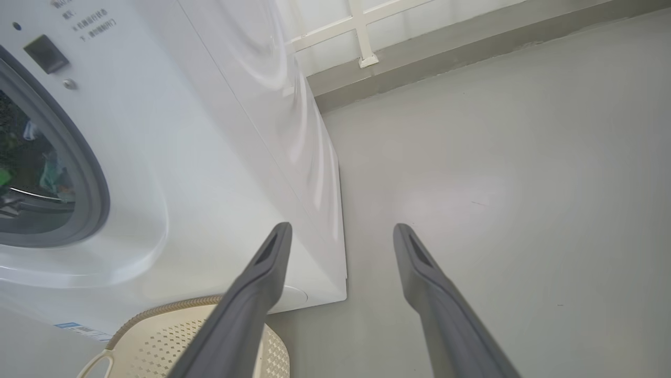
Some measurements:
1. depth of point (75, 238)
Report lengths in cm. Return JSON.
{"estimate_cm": 33.0}
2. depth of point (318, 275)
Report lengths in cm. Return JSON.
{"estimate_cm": 38.8}
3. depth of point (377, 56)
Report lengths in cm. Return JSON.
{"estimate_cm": 105.4}
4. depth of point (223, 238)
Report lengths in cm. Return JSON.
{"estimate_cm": 31.2}
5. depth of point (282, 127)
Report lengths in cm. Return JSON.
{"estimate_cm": 35.3}
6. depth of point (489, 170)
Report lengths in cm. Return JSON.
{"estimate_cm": 57.8}
